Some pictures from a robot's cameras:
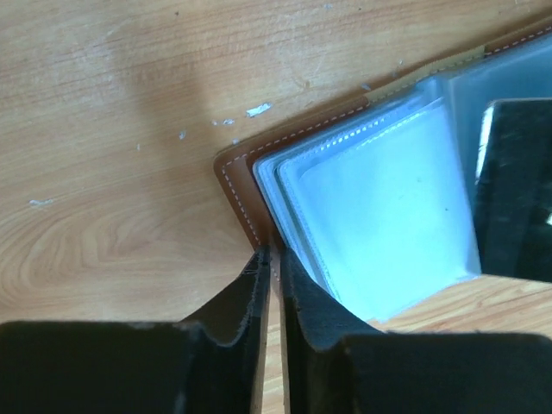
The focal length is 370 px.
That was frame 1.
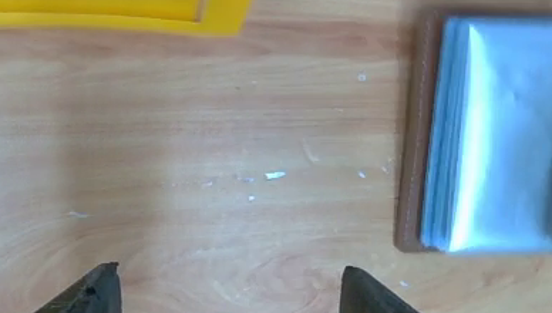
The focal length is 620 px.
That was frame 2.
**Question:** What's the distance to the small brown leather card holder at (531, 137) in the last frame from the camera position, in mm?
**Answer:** 265 mm

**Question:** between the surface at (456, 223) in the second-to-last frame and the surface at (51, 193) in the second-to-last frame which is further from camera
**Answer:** the surface at (456, 223) in the second-to-last frame

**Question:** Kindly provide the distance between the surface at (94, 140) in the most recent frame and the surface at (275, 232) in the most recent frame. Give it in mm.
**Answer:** 81 mm

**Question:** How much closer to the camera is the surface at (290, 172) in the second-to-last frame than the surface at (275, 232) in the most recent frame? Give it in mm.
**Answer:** 122 mm

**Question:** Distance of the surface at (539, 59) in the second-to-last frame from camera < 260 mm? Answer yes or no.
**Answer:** yes

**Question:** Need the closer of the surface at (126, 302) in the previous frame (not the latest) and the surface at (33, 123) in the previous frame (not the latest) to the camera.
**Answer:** the surface at (33, 123) in the previous frame (not the latest)

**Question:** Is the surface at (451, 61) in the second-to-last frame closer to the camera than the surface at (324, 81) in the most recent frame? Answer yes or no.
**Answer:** yes

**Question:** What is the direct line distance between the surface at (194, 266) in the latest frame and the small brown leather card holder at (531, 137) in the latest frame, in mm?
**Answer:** 150 mm

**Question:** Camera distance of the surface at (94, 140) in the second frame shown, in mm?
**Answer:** 227 mm

